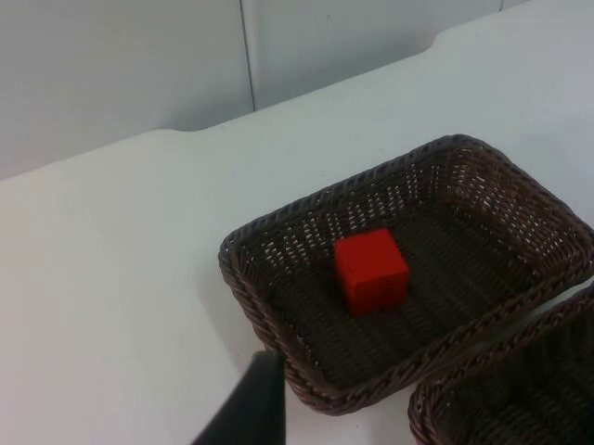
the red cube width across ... 5.7 cm
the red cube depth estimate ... 47.2 cm
